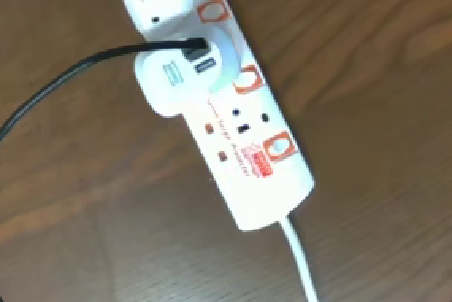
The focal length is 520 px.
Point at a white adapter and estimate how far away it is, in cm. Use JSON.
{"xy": [206, 86], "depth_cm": 34.2}
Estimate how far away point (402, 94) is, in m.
0.384
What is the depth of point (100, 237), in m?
0.414
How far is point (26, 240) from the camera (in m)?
0.421
